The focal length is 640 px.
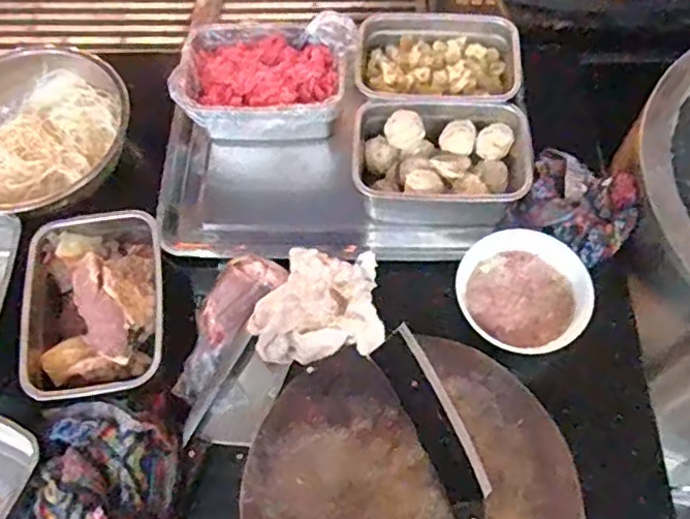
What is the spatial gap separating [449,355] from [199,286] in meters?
0.31

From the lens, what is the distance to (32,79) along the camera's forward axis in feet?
2.85

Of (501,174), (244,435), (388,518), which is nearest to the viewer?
(388,518)

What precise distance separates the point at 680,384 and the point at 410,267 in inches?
18.33

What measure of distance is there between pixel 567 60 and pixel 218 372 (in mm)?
1591

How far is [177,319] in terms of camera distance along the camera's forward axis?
777 millimetres

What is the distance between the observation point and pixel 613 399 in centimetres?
71.5

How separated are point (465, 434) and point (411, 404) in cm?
6.3

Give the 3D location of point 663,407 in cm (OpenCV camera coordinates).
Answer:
(47.9, 22.3, 96.6)

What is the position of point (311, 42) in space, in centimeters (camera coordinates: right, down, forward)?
(-4.5, -28.8, 85.9)

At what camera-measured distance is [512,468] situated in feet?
2.11

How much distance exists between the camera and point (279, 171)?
34.35 inches

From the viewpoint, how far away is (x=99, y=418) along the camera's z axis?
26.45 inches

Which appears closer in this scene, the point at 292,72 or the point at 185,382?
the point at 185,382

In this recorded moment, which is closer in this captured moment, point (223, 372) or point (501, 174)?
point (223, 372)

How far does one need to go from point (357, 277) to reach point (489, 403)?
20.7 cm

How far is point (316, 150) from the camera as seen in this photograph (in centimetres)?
87.9

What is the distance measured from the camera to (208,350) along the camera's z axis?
72.9 cm

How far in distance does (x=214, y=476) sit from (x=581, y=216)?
51.6 centimetres

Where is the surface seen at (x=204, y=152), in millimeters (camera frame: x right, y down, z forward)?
(-193, -146, 884)

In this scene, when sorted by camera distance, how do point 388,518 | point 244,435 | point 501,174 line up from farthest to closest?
point 501,174
point 244,435
point 388,518

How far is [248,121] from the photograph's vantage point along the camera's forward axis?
815 millimetres

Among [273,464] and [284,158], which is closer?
[273,464]
